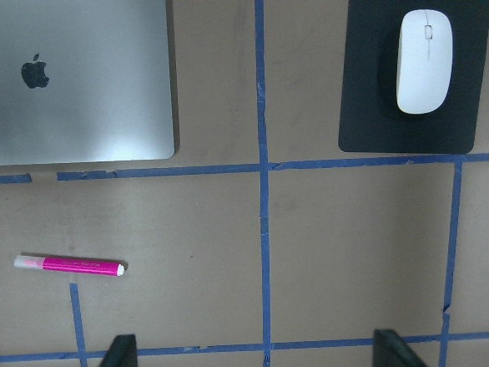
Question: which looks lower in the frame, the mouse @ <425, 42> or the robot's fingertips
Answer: The robot's fingertips are lower in the frame.

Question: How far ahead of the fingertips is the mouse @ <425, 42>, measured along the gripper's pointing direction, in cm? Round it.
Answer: That'd be 29 centimeters.

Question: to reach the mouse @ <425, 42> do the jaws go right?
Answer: yep

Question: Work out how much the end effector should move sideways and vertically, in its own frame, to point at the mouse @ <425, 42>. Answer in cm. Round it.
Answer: It's 21 centimeters right and 20 centimeters up in the gripper's frame.

